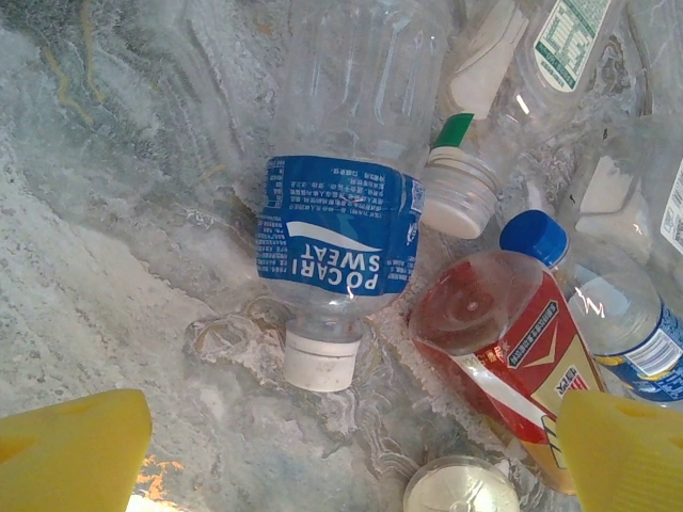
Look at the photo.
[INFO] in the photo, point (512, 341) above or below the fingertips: above
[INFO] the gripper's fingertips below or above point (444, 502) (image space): above
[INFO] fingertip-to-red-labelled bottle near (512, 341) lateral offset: 7.0 centimeters right
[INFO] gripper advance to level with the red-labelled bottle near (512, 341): 7.9 centimeters
